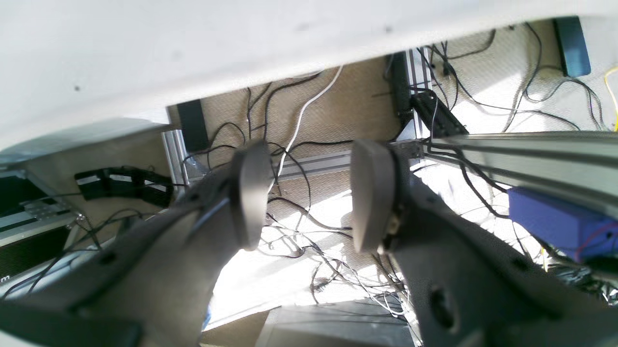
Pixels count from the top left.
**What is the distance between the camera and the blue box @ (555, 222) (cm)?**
24.4 cm

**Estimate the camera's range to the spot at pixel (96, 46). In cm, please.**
13.3 cm

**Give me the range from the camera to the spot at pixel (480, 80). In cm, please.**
88.7 cm

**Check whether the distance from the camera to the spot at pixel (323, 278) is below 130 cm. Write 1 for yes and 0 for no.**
1

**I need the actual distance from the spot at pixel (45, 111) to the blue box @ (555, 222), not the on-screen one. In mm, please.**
399 mm

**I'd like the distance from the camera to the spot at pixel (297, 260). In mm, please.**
968 mm

